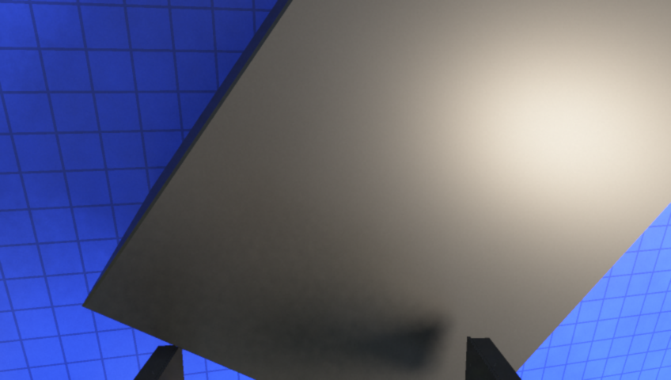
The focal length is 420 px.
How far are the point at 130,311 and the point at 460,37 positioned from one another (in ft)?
0.377

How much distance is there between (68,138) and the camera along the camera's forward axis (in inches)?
7.49

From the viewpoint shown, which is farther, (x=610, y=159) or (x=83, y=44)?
(x=83, y=44)

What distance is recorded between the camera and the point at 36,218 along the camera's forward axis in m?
0.199

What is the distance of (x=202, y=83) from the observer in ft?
0.638

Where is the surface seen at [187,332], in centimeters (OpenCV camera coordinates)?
(-4.2, 4.1, 12.2)

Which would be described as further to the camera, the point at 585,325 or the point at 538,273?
the point at 585,325

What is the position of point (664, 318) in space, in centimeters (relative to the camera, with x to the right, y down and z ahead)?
(24.3, 9.5, 31.4)

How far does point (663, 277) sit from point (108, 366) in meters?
0.363

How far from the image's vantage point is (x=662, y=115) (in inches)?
5.17

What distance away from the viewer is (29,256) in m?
0.204

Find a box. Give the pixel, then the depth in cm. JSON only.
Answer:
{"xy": [403, 186], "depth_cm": 12.1}

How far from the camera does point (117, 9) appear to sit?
0.178m

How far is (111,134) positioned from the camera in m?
0.194

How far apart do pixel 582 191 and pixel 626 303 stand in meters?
0.223

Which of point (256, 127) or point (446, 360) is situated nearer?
point (256, 127)

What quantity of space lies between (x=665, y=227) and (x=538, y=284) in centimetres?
20.6

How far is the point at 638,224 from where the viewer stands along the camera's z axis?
0.144 metres
